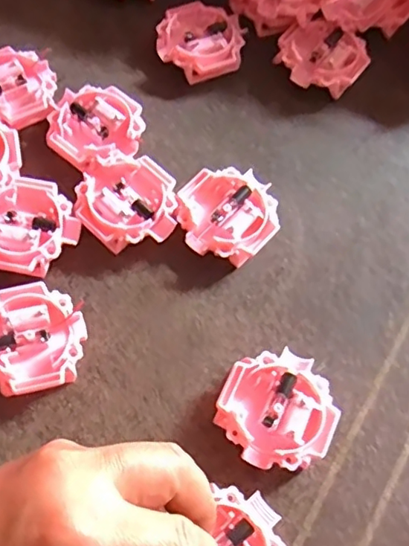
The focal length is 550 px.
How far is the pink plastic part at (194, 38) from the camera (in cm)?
34.4
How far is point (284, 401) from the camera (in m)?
0.25
